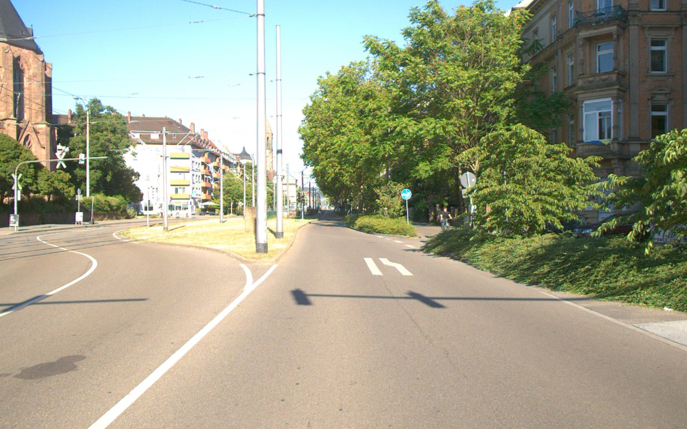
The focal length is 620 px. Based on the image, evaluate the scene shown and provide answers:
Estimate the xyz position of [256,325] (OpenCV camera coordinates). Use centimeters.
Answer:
(-118, 143, 845)

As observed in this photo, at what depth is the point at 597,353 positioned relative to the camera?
7.01 m

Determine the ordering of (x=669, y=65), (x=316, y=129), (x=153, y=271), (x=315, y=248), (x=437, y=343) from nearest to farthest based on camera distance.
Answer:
(x=437, y=343) < (x=153, y=271) < (x=315, y=248) < (x=669, y=65) < (x=316, y=129)

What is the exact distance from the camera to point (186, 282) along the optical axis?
533 inches

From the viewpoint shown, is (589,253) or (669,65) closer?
(589,253)

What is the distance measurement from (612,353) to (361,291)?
5796mm

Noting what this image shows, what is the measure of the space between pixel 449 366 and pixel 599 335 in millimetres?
2769

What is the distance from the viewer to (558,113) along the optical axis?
3764 centimetres

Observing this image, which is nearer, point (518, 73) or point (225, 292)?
point (225, 292)

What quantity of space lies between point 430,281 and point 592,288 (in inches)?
142

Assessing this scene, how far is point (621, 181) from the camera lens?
1052cm

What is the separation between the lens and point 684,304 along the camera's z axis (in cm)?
958

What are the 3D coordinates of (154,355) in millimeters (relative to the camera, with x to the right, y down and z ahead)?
(-2024, 1437, 6718)

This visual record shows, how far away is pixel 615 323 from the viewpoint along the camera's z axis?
8.80 m

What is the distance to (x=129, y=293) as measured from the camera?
11.9 meters

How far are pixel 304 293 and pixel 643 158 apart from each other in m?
6.38

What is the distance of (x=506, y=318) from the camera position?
9.28m

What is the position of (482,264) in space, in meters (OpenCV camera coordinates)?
(3.77, 1.31, 16.88)

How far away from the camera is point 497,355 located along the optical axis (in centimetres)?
694

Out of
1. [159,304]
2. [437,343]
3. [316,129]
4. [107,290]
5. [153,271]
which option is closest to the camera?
[437,343]

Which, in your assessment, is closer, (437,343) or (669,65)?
(437,343)

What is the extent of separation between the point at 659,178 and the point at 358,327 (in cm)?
623

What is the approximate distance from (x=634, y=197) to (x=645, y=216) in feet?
6.23
